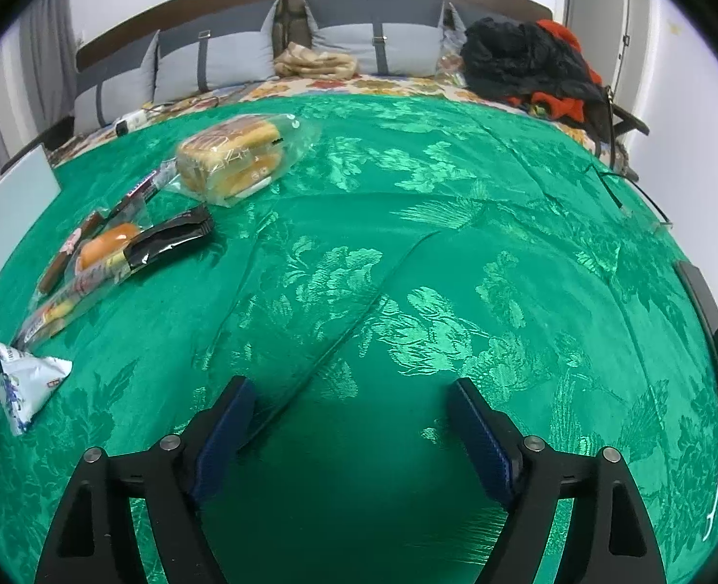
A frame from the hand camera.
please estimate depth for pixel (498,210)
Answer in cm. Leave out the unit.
20.5
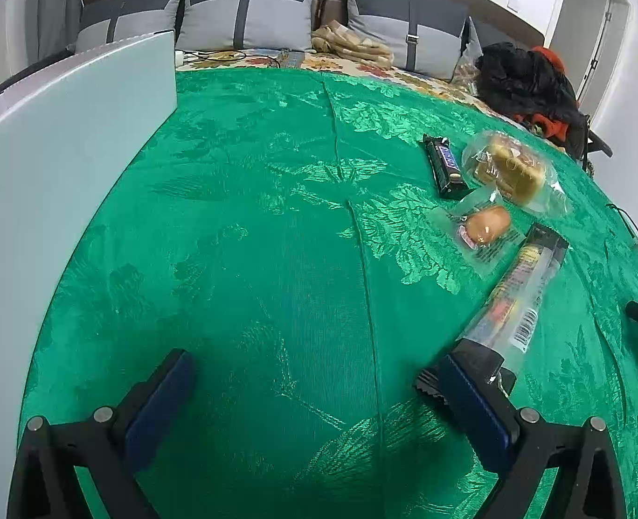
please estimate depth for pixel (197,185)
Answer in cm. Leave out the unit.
18.6
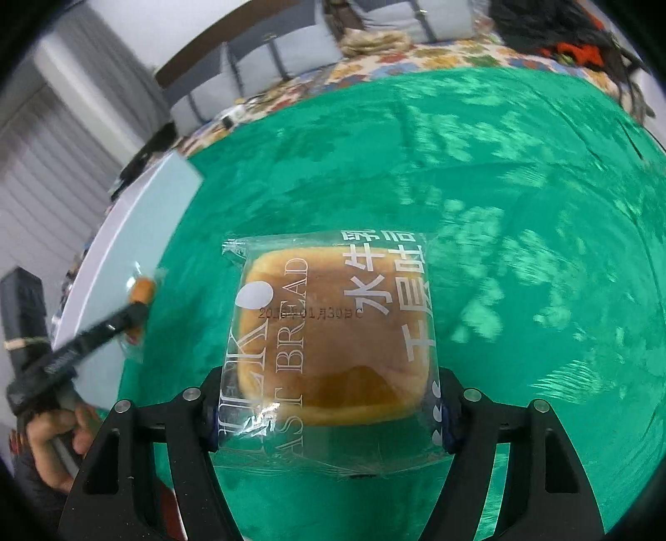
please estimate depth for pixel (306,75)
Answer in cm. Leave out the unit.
90.9
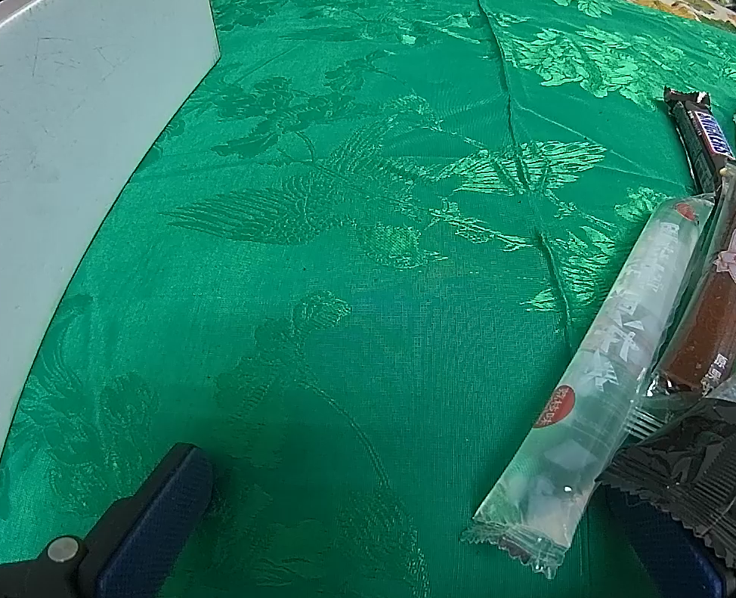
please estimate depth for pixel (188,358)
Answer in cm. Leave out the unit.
13.3
